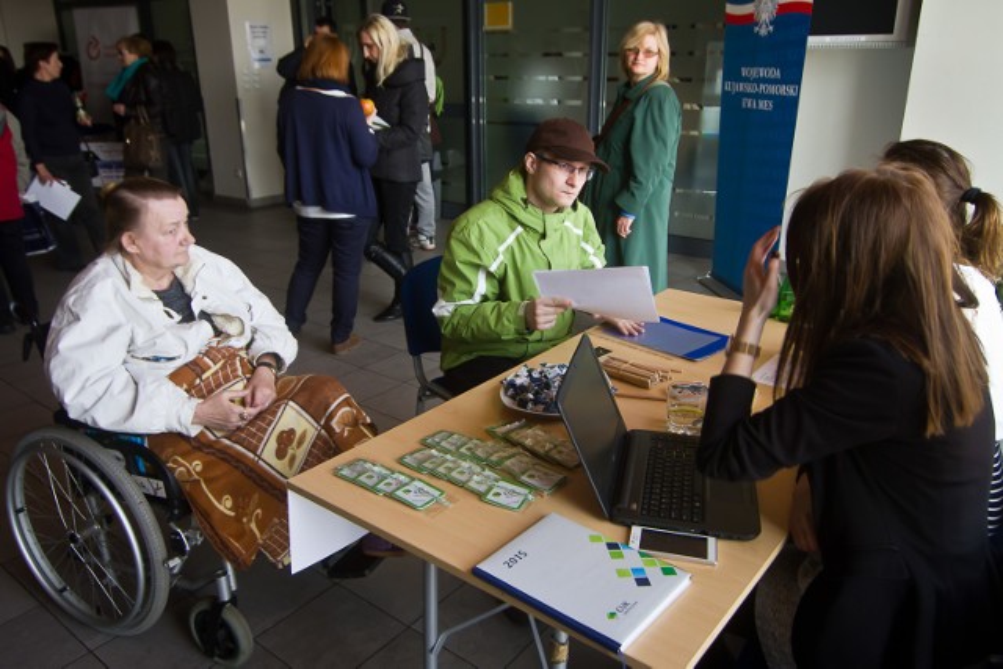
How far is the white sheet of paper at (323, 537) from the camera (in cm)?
139.0
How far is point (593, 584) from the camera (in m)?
1.059
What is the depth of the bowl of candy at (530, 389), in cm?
160.1
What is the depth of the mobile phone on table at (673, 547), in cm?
114.6
